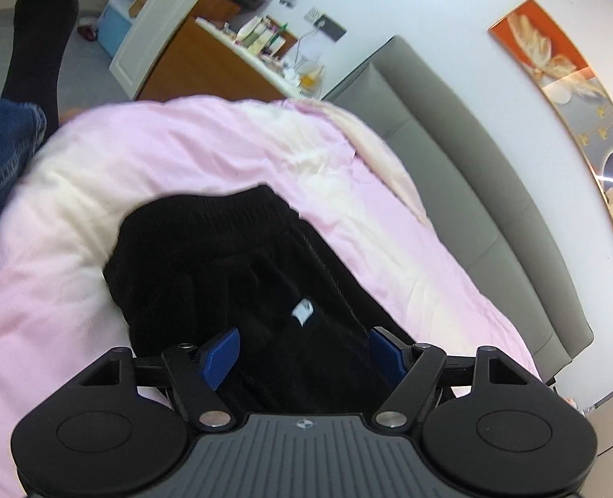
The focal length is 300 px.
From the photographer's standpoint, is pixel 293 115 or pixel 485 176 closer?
pixel 293 115

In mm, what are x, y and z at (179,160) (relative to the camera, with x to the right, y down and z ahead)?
(-140, -100, 303)

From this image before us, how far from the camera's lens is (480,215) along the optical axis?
114.4 centimetres

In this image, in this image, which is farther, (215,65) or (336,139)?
(215,65)

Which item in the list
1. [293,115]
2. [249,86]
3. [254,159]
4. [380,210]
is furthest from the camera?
[249,86]

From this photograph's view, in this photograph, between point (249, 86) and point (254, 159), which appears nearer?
point (254, 159)

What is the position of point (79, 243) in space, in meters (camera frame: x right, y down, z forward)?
(-0.168, -0.006, 0.177)

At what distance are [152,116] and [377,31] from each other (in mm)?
1386

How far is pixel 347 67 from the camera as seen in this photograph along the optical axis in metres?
1.306

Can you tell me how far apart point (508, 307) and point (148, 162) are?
4.753ft

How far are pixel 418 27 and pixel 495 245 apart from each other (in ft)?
3.648

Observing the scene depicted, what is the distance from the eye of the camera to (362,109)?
117.9cm

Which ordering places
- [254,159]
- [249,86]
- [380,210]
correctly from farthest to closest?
[249,86] > [380,210] > [254,159]

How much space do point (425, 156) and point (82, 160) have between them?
47.97 inches

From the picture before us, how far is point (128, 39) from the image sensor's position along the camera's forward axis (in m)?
1.194

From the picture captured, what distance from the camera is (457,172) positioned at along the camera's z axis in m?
1.146

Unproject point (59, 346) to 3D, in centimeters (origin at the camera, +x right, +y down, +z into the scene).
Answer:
(-15.1, 5.8, 13.1)

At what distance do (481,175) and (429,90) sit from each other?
438 mm

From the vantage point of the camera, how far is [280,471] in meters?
0.044

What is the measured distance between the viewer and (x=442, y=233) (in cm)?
117.1

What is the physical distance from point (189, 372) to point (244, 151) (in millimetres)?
367

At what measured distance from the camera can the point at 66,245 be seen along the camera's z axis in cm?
16.7

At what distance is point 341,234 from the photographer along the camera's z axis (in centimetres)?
50.3
